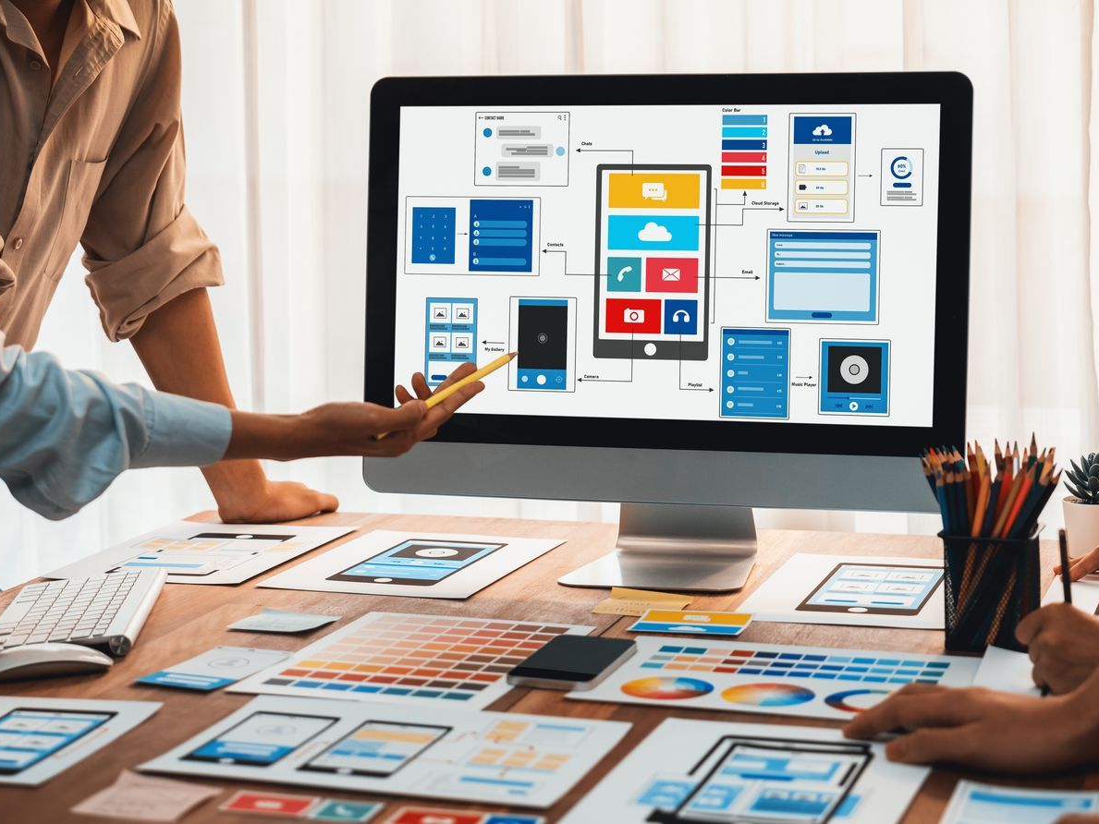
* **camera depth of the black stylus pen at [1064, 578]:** 171 centimeters
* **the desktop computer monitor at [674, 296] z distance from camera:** 198 centimeters
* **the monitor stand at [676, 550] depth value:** 208 centimeters
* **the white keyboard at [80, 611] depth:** 186 centimeters
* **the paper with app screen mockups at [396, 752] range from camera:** 151 centimeters
